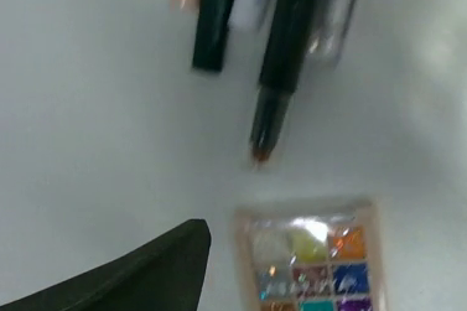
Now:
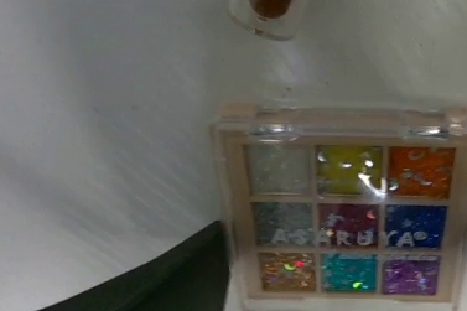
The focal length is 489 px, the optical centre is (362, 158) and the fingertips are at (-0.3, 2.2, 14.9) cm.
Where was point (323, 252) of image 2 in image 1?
[299, 300]
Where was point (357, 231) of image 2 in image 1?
[316, 284]
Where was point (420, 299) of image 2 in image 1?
out of view
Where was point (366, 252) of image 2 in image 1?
[325, 298]
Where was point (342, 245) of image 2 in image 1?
[309, 294]
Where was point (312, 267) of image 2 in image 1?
out of view
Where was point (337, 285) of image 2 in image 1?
out of view
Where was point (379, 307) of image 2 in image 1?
out of view
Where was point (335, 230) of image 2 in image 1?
[303, 284]
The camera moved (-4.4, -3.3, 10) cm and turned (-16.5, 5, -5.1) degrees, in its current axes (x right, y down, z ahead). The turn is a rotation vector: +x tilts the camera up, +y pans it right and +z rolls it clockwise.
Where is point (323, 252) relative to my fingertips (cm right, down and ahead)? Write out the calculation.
In image 1: (299, 300)
Lens distortion: small
Corrected for the turn = (299, 300) rotated by (16.5, -5, 5.1) degrees = (252, 149)
Shift in y = 149 - 252 = -103 px
Pixels from centre = 149 - 158 = -9 px
Depth = (focal length · move down - pixels from centre · move ahead) / shift = (489 · (-3.3) - (-9) · 10) / (-103) = (-1613.7 - (-90)) / (-103) = -1523.7 / (-103) = 14.8 cm
Right of the camera = (x - centre x) · depth / focal length = (323 - 362) · 14.8 / 489 = -1.2 cm
Down from the camera = (y - centre y) · depth / focal length = (252 - 158) · 14.8 / 489 = 2.8 cm
From the fingertips = (right, down, depth) - fingertips = (-1.2, 2.8, 14.8) - (-0.3, 2.2, 14.9) = (-0.9, 0.6, -0.1) cm
Between the fingers? yes
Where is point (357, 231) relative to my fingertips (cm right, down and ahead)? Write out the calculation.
In image 1: (316, 284)
Lens distortion: small
Corrected for the turn = (316, 284) rotated by (16.5, -5, 5.1) degrees = (270, 135)
Shift in y = 135 - 231 = -96 px
Pixels from centre = 135 - 158 = -23 px
Depth = (focal length · move down - pixels from centre · move ahead) / shift = (489 · (-3.3) - (-23) · 10) / (-96) = (-1613.7 - (-230)) / (-96) = -1383.7 / (-96) = 14.4 cm
Right of the camera = (x - centre x) · depth / focal length = (357 - 362) · 14.4 / 489 = -0.1 cm
Down from the camera = (y - centre y) · depth / focal length = (231 - 158) · 14.4 / 489 = 2.1 cm
From the fingertips = (right, down, depth) - fingertips = (-0.1, 2.1, 14.4) - (-0.3, 2.2, 14.9) = (0.2, -0.1, -0.5) cm
Between the fingers? yes
